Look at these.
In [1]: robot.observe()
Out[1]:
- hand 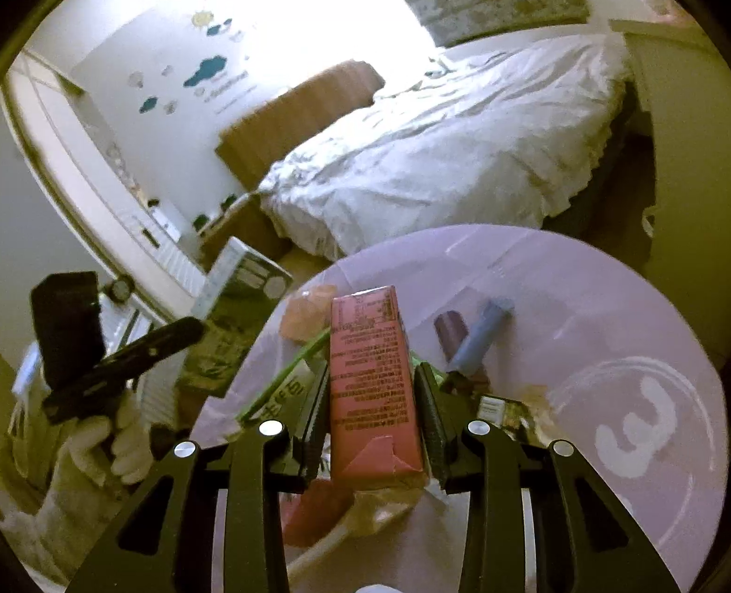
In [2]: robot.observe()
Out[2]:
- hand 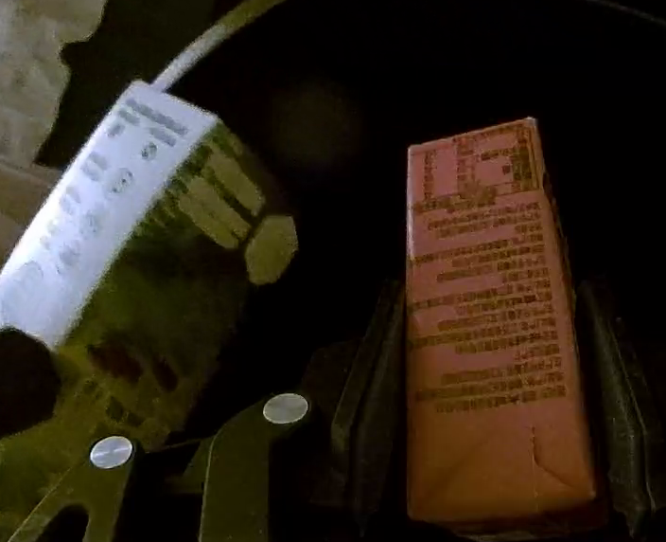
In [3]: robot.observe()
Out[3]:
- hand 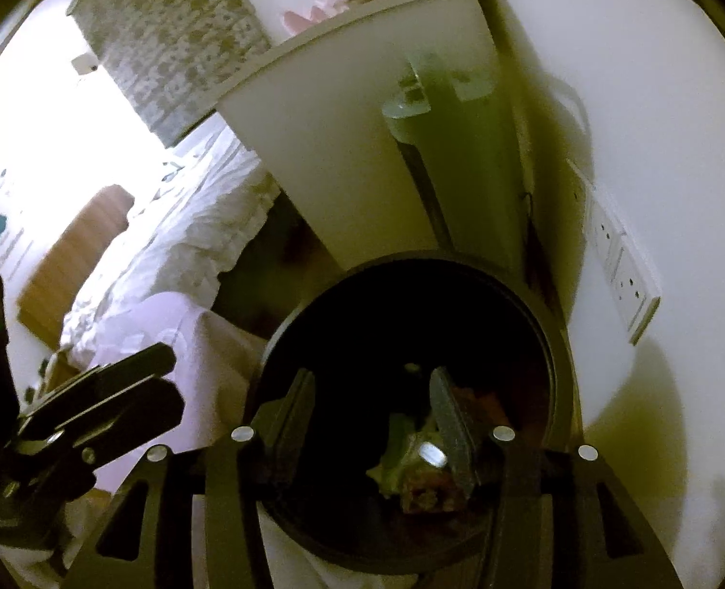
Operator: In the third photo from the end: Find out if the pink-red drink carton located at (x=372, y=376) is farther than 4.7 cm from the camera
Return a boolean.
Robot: True
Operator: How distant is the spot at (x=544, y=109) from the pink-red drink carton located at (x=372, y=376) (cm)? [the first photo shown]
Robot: 93.8
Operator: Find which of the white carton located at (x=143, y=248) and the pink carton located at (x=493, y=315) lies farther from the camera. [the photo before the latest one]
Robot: white carton
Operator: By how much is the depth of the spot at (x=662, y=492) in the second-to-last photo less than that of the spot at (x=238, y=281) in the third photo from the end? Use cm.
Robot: 10.9
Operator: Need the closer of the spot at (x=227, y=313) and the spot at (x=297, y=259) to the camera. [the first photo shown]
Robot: spot at (x=227, y=313)
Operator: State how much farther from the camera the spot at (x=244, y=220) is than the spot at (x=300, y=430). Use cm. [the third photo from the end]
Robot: 176.4
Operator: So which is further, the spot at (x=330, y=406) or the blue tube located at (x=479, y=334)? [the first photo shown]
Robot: blue tube located at (x=479, y=334)
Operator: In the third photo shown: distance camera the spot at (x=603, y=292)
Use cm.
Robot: 31.8
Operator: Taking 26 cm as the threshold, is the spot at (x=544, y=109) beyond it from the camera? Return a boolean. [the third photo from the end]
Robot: True
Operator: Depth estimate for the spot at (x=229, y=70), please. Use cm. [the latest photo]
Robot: 132.9
